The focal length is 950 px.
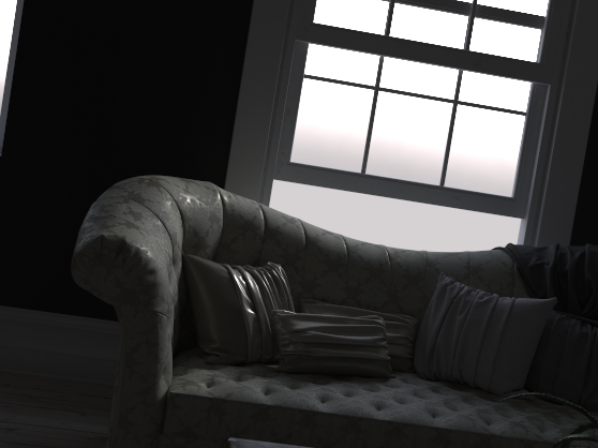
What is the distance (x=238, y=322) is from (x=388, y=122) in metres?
1.64

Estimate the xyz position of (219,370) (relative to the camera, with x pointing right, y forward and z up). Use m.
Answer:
(-0.31, 3.65, -0.56)

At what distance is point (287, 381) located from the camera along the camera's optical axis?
12.0 feet

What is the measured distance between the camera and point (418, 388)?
3872mm

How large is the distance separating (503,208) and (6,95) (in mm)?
2714

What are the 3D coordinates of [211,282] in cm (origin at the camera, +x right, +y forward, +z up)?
(-36, 388, -24)

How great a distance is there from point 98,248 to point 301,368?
39.6 inches

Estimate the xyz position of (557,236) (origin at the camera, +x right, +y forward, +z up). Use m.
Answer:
(1.36, 5.00, -0.06)

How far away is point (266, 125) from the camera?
480 centimetres

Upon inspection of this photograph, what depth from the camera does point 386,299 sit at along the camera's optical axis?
435 centimetres

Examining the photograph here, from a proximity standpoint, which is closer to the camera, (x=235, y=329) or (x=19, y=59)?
(x=235, y=329)

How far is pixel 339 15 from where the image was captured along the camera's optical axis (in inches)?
191

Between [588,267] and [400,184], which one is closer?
[588,267]

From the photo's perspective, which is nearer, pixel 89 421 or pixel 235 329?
pixel 235 329

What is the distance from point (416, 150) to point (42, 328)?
7.03 feet

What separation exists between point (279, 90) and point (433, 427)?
2.07 meters

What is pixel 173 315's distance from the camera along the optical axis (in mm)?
3558

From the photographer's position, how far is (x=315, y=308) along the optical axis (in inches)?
165

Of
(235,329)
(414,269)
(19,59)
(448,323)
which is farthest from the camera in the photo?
(19,59)

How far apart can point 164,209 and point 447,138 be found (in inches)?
72.3

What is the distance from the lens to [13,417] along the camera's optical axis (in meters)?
4.14

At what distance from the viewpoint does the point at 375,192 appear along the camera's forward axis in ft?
16.3

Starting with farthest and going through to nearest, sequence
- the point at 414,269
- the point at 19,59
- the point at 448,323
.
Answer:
the point at 19,59, the point at 414,269, the point at 448,323
